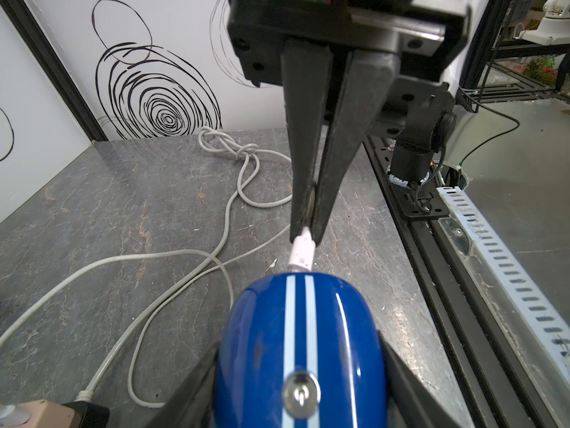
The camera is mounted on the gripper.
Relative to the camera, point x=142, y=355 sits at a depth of eleven inches.
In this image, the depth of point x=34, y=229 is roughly eighteen inches.
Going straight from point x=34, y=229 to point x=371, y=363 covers twenty-four inches.
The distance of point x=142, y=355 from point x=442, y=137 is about eighteen inches.
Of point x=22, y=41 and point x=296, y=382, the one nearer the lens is point x=296, y=382.
